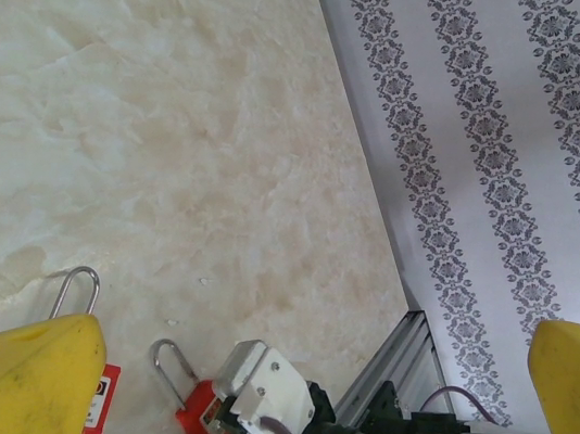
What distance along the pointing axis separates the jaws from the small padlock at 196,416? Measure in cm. 15.9 cm
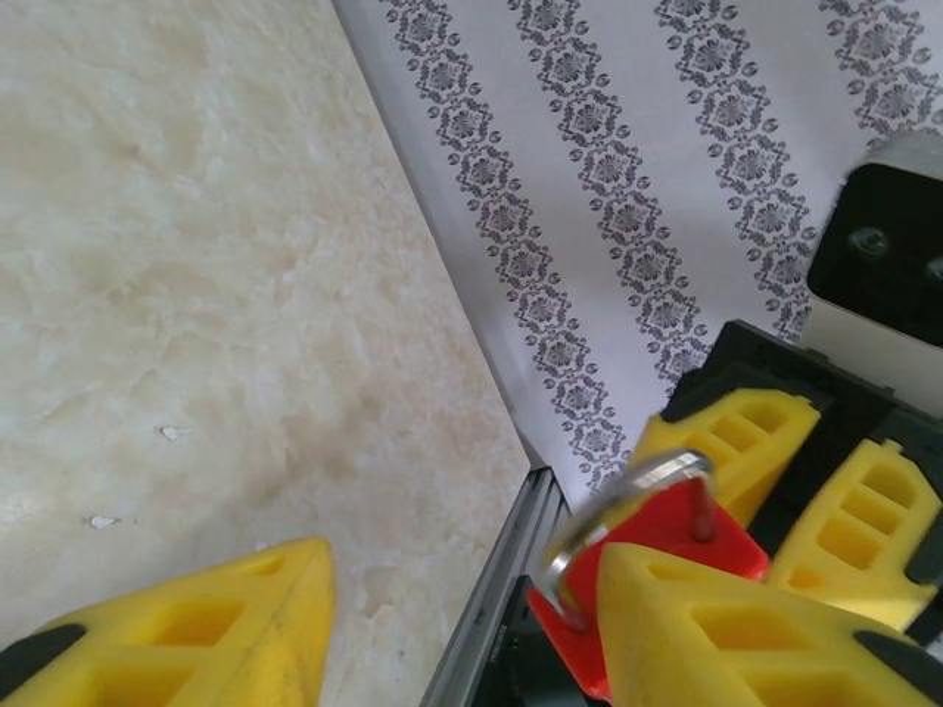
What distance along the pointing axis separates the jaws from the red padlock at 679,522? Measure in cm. 1.2 cm
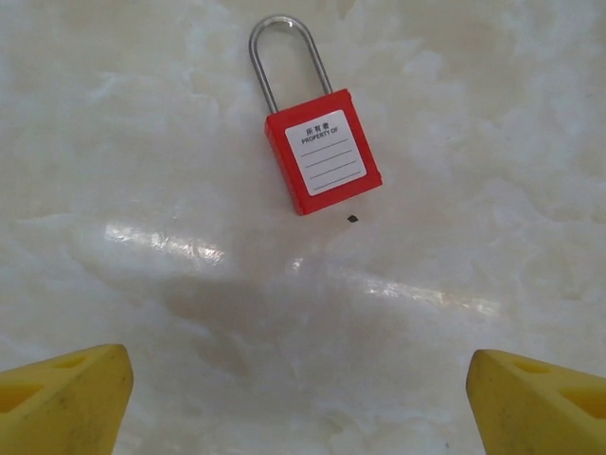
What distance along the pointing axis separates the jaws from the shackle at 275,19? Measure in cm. 13.2 cm
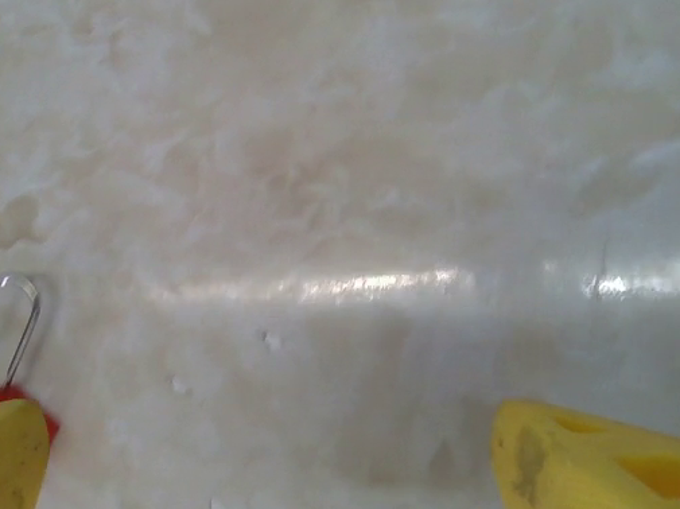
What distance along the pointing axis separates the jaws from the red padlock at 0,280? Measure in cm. 17.5 cm
